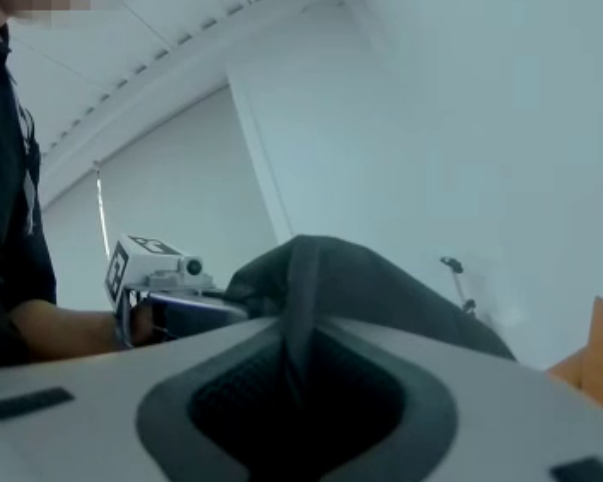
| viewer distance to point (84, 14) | 91 cm |
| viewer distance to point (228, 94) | 166 cm |
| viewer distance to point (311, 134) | 138 cm |
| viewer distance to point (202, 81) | 162 cm |
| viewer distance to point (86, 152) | 189 cm |
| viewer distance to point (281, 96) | 141 cm |
